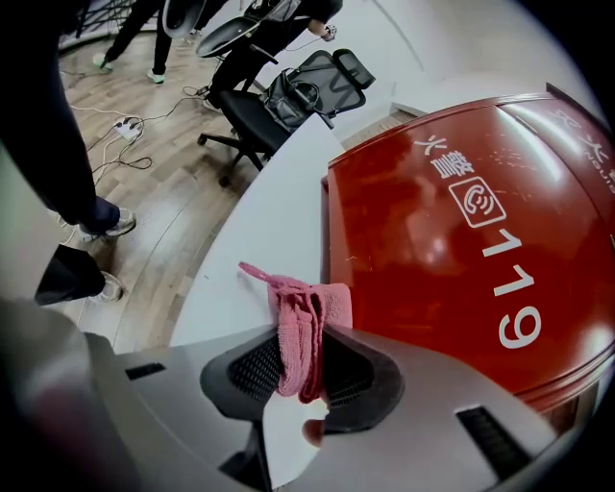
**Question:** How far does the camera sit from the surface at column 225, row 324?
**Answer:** 82 mm.

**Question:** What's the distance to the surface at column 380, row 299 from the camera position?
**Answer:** 106 mm.

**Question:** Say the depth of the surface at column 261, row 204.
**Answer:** 134 mm.

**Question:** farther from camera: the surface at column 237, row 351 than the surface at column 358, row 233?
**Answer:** No.

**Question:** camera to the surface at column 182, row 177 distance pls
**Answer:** 680 mm.

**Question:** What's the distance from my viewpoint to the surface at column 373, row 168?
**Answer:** 158 mm.

